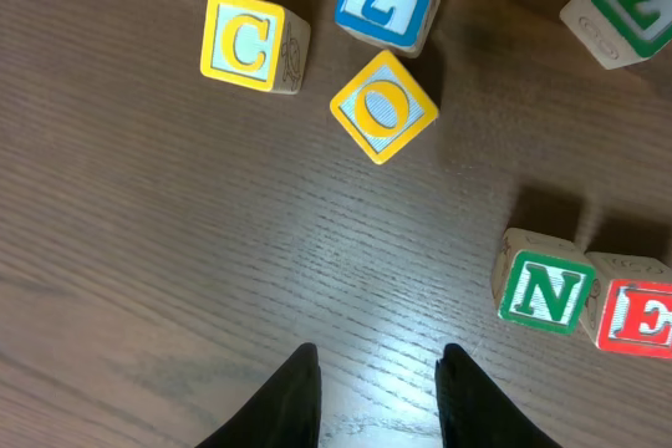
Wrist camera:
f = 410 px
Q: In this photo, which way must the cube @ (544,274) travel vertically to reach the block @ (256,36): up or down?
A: up
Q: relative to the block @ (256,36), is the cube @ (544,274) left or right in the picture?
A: right
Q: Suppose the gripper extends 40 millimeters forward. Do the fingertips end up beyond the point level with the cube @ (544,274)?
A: no
